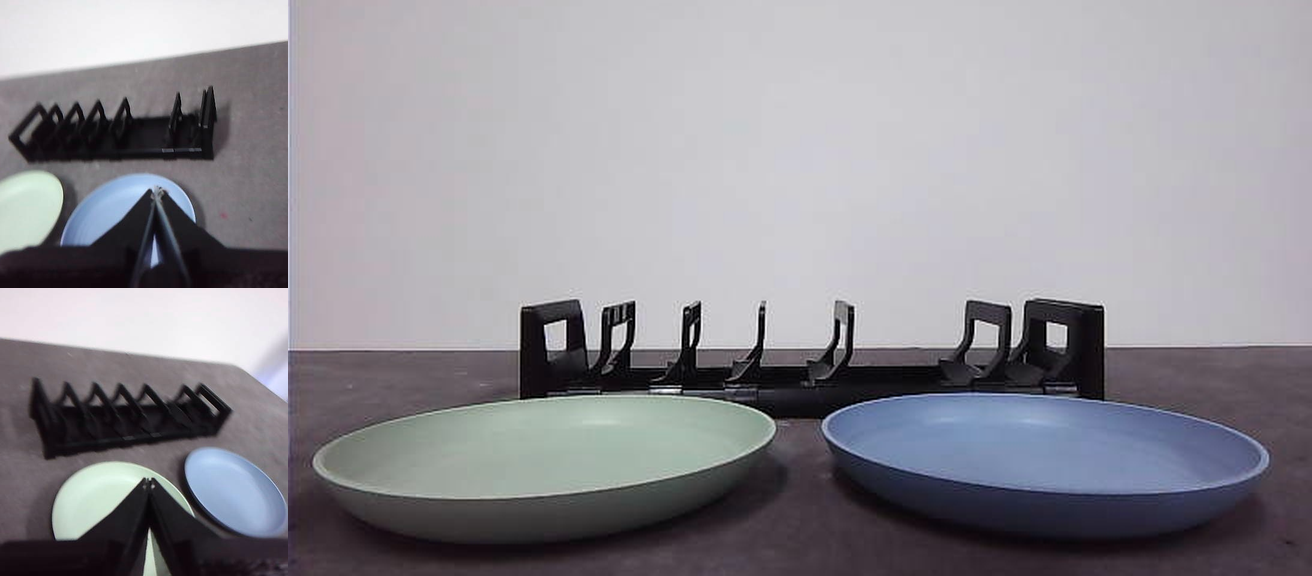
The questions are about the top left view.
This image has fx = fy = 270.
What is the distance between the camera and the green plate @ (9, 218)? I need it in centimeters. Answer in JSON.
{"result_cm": 50.5}

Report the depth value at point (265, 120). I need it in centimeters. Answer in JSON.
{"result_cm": 50.3}

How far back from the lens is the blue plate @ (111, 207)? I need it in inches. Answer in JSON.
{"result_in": 18.2}

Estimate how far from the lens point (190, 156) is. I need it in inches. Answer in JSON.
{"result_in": 19.0}

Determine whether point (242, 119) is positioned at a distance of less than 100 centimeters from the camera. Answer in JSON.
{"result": true}

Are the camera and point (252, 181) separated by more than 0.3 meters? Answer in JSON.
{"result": true}

